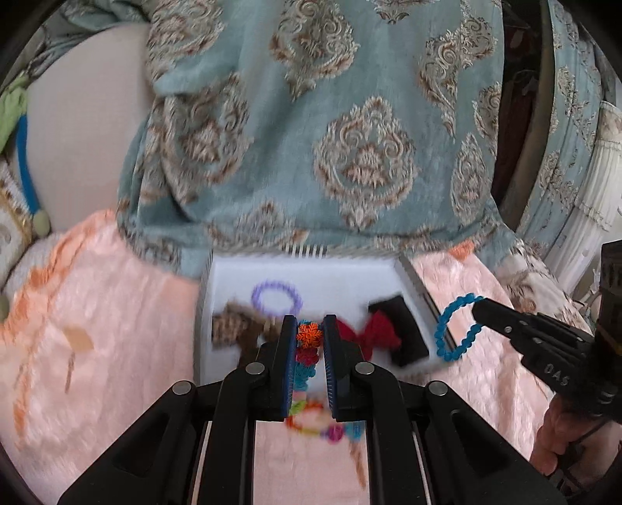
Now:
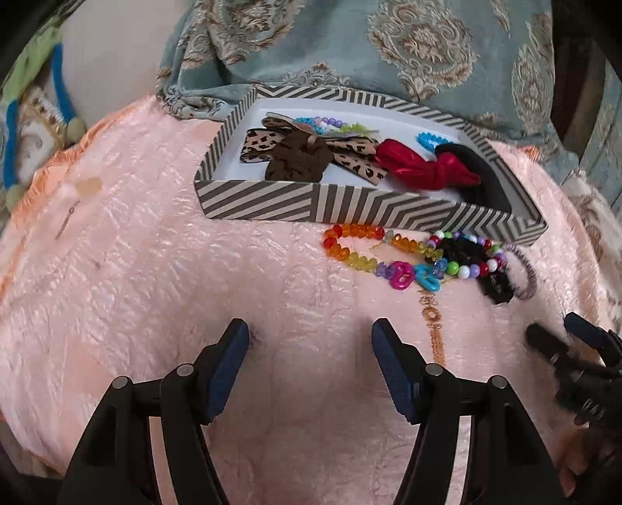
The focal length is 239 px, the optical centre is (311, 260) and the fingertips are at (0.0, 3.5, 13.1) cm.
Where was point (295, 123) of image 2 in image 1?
[251, 314]
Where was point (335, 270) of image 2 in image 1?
[294, 438]
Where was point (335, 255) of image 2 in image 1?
[293, 426]
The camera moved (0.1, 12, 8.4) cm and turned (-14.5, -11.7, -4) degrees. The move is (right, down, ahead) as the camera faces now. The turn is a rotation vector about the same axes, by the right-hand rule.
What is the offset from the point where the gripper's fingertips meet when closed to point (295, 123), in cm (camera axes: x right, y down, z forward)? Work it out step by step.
In image 1: (251, 314)
Lens distortion: too large to triangulate
Depth ≈ 20.7 cm
Right of the camera ≈ -1.6 cm
Down from the camera ≈ -13.5 cm
Offset = (right, down, depth) - fingertips = (-1.6, -13.5, 20.7) - (0.0, 3.5, 13.1) = (-1.6, -17.0, 7.6) cm
Is that point where the fingertips would close? no
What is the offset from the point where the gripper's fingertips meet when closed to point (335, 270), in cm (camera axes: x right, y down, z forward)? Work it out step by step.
In image 1: (294, 438)
Lens distortion: too large to triangulate
Depth ≈ 14.7 cm
Right of the camera = (x - centre x) · depth / focal length = (335 - 311) · 14.7 / 239 = 1.5 cm
Down from the camera = (y - centre y) · depth / focal length = (270 - 260) · 14.7 / 239 = 0.6 cm
Offset = (right, down, depth) - fingertips = (1.5, 0.6, 14.7) - (0.0, 3.5, 13.1) = (1.5, -2.9, 1.6) cm
Is that point where the fingertips would close? no
